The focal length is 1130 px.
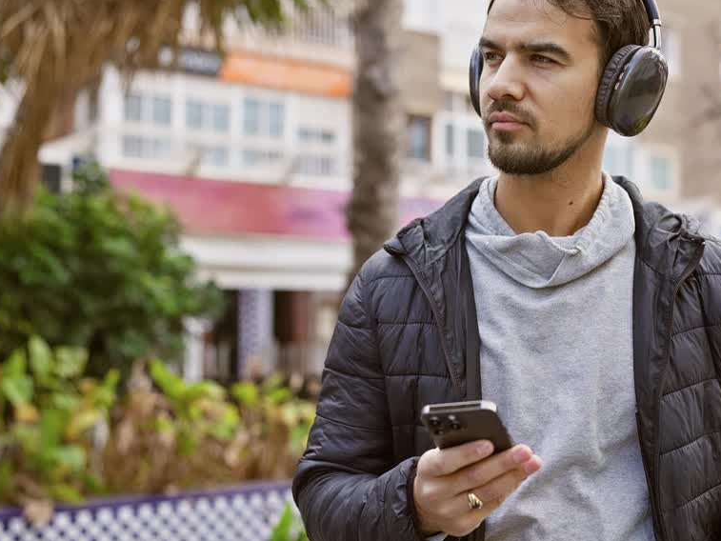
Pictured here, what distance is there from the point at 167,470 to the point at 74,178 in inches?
173

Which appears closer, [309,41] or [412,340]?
[412,340]

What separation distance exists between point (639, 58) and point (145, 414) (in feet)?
18.4

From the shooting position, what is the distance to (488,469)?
4.56 feet

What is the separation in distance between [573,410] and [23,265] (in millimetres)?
7724

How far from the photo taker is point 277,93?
19342mm

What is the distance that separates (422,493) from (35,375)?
604 centimetres

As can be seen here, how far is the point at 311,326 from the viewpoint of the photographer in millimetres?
19483

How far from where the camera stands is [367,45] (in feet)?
29.0

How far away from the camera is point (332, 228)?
19.0 meters

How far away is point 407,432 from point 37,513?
4.97 m

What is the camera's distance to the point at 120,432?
679cm

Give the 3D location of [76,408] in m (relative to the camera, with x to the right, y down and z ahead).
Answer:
(-1.61, 0.78, 6.54)

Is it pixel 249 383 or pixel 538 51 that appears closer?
pixel 538 51

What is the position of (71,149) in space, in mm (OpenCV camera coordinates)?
(-3898, -1645, 15572)

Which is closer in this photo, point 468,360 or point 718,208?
point 468,360

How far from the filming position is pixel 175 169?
57.3 feet

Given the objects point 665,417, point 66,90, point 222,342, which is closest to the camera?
point 665,417

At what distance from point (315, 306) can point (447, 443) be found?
60.1ft

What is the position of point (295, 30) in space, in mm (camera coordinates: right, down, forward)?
(-1083, -4025, 19082)

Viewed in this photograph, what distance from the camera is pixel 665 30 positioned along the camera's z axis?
23.4 metres

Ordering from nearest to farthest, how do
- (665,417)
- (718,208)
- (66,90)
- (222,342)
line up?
(665,417) → (66,90) → (222,342) → (718,208)

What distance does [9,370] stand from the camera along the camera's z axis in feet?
21.7
